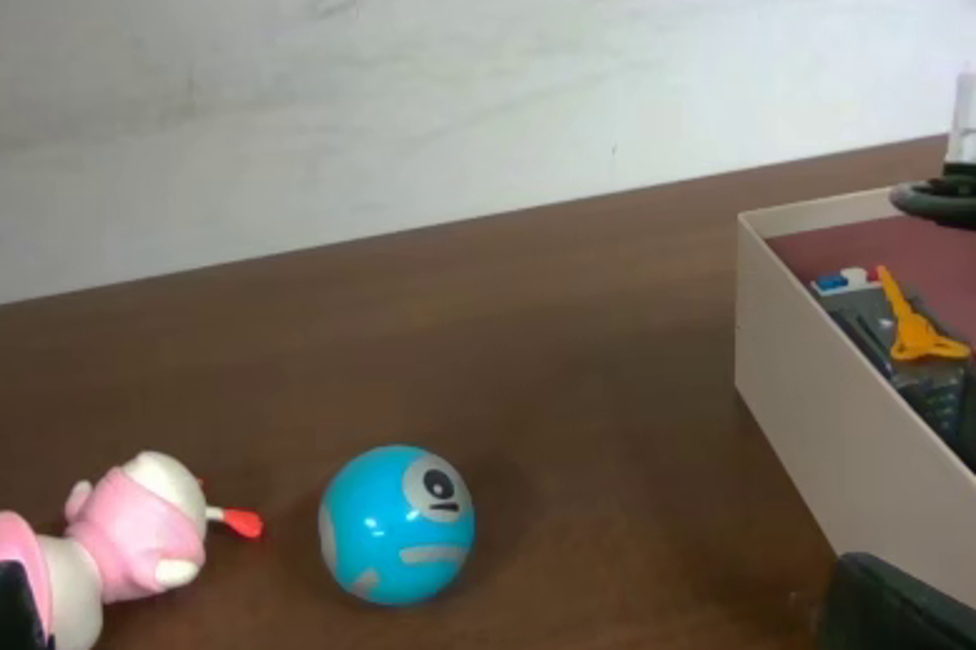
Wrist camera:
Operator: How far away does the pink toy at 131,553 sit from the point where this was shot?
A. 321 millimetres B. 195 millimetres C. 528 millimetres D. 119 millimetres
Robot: A.
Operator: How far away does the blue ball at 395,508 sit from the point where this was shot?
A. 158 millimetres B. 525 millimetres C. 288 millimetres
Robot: C.
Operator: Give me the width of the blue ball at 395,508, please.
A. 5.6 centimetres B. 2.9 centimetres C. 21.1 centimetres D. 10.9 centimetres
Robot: A.
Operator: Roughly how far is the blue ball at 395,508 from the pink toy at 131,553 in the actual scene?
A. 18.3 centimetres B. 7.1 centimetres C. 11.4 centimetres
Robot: C.
